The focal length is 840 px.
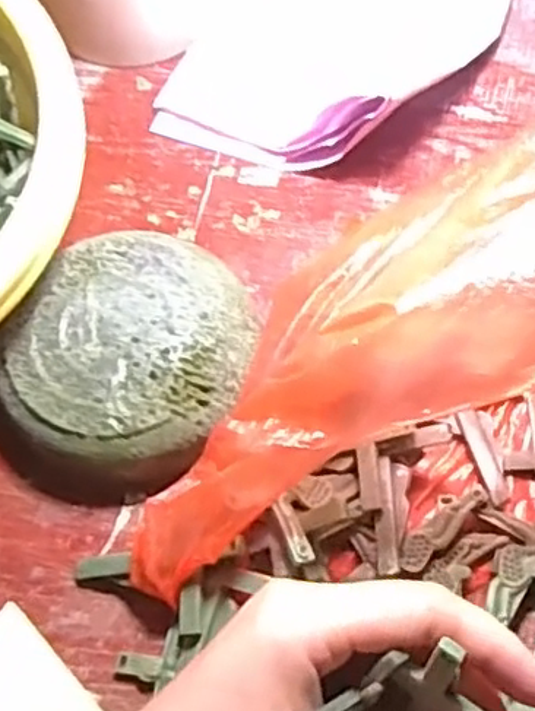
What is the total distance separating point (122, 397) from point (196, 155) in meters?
0.148

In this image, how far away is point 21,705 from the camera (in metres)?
0.321

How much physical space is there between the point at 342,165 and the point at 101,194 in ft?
0.384

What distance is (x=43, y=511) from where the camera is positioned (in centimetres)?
35.9

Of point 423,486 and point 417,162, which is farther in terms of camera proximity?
point 417,162

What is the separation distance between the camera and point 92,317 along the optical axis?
0.354 meters

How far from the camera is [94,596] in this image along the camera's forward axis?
0.341 metres

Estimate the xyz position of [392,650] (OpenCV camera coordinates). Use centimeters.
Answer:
(3.6, 8.4, 23.3)

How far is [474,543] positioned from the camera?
0.323m

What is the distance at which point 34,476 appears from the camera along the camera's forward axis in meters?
0.363

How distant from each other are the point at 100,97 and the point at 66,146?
114 mm

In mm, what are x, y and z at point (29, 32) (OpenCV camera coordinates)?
(-92, -128, 358)

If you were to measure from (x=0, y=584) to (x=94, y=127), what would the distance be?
22.5 centimetres

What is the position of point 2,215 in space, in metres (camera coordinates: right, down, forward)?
(-0.094, -0.050, 0.325)

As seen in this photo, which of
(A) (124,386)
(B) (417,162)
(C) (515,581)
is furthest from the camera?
(B) (417,162)

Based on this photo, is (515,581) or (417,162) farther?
(417,162)

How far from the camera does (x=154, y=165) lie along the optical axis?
43.0 cm

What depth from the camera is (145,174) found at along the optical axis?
428 mm

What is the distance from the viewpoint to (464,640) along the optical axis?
236 millimetres

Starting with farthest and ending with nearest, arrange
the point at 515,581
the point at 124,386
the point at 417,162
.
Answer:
the point at 417,162, the point at 124,386, the point at 515,581

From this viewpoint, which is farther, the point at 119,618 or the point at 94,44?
the point at 94,44

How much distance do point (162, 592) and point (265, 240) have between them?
0.557ft

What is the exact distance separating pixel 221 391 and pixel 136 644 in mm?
102
